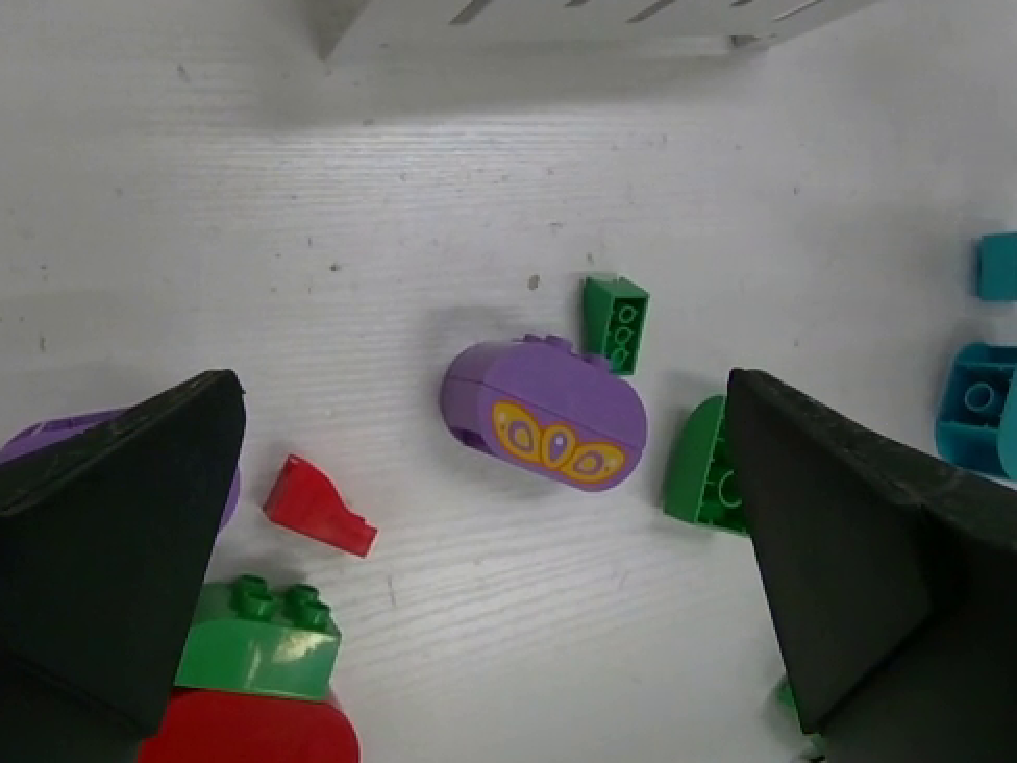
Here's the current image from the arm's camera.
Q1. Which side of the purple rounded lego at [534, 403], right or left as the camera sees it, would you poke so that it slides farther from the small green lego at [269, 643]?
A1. Left.

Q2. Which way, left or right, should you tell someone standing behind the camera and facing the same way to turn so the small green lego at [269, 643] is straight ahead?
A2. Left.

